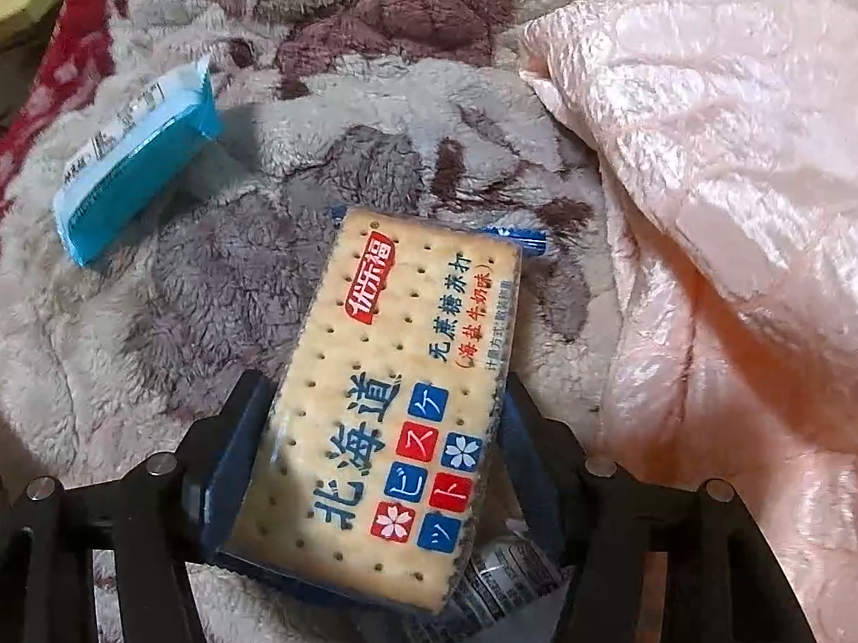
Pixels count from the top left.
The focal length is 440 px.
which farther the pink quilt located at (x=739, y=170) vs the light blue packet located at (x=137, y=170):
light blue packet
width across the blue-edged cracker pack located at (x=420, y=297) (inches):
2
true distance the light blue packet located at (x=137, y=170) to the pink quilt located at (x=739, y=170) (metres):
0.17
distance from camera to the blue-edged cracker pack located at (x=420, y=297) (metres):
0.12
